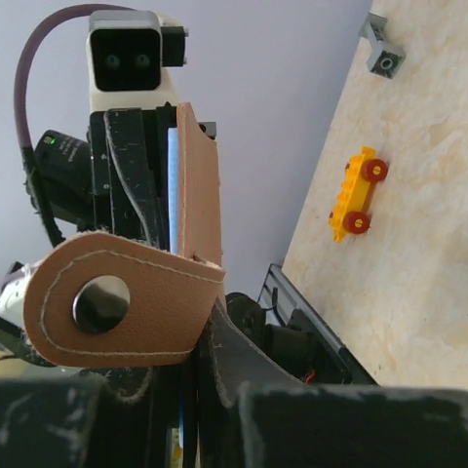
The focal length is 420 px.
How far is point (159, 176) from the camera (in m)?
0.233
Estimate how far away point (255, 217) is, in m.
0.802
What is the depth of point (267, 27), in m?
0.734
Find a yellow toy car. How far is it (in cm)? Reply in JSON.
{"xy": [358, 192], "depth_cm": 50.1}
